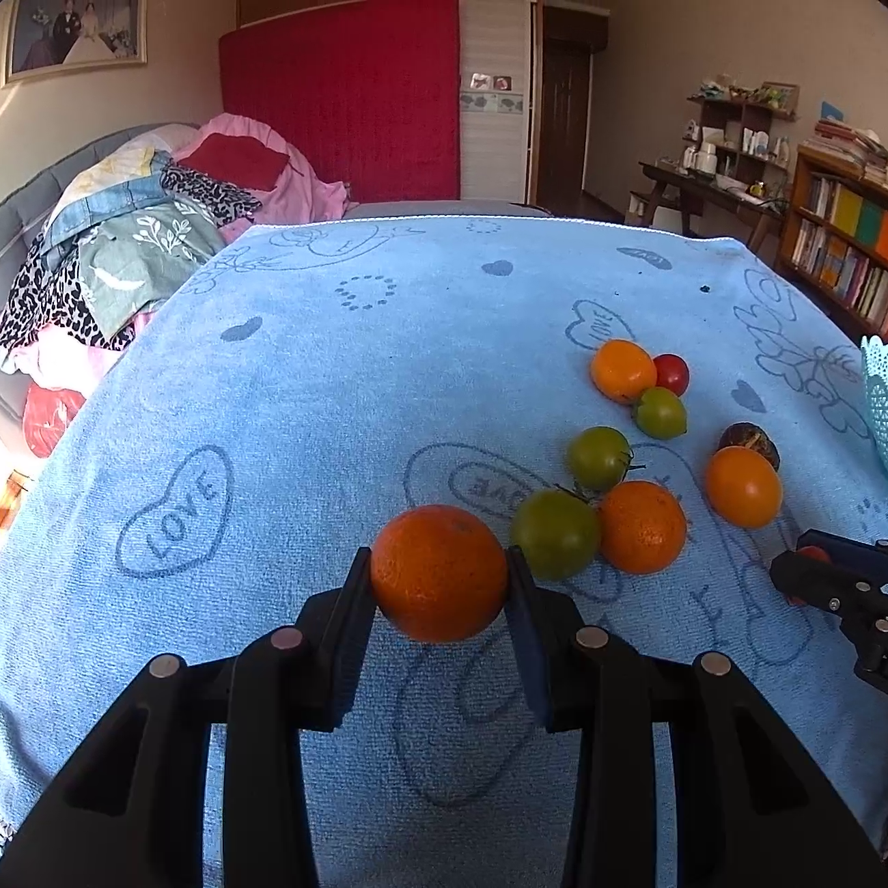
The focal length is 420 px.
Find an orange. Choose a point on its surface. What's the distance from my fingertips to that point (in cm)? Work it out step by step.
Where the fingertips would meet: pixel (438, 560), depth ~ 13.1 cm
Orange: pixel (437, 571), depth ~ 9.6 cm
Forward = object depth - fingertip depth = 9.6 - 13.1 = -3.5 cm
Right of the fingertips ~ 0.0 cm
Down from the fingertips ~ -0.7 cm
Total distance = sqrt(forward**2 + right**2 + down**2) = sqrt((-3.5)**2 + 0.0**2 + (-0.7)**2) = 3.6 cm
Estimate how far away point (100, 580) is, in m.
0.139
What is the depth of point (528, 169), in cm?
278.7
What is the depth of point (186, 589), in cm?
14.3
